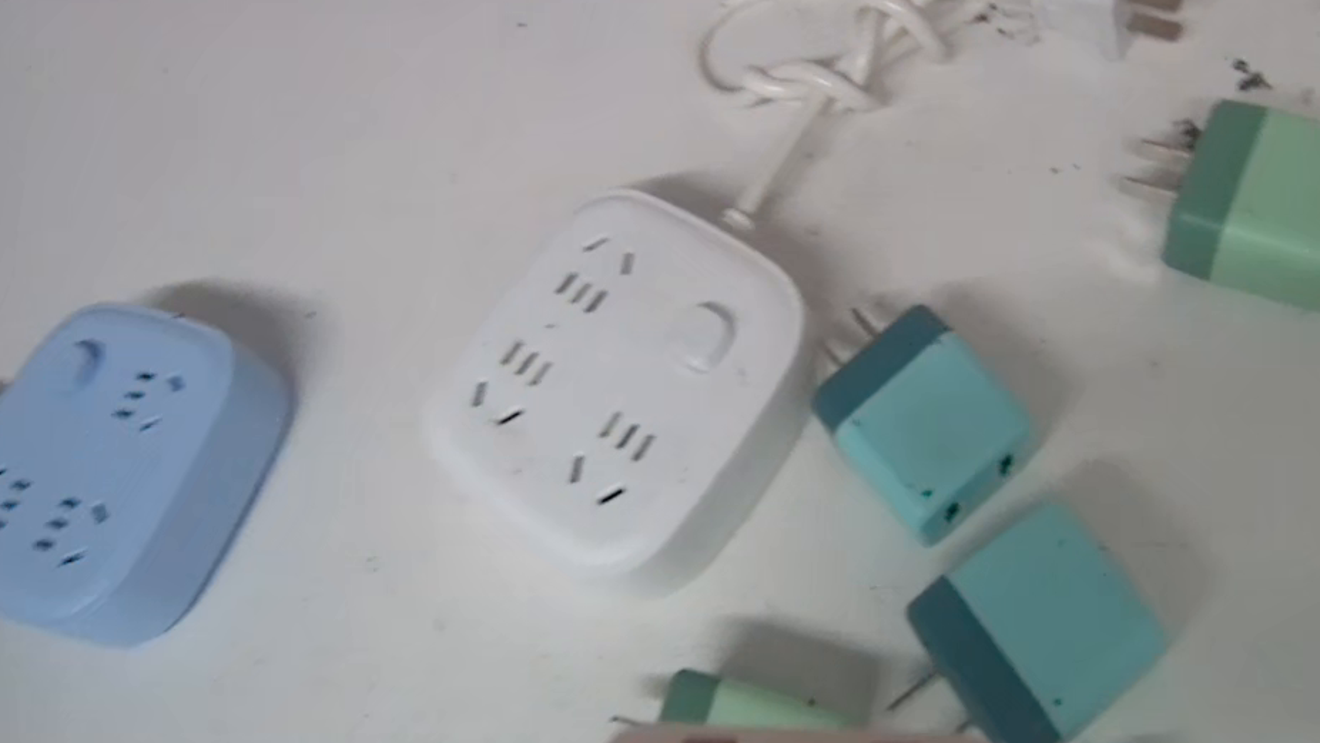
Q: Which way, left or right, is the correct direction to pan the camera to centre the plug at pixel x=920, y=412?
A: right
Q: Two boxes are each made to snugly fit one item, the white power strip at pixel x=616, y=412 or the plug. Which box is made for the plug, the smaller box or the bigger box?
A: the smaller box
Q: Which edge should a side-to-side scan start from, left or right, if the plug is meant to come after the white power strip?
A: left
Q: If one were laid flat on top of the other, which could completely hide the other from above, the white power strip or the plug?
A: the white power strip
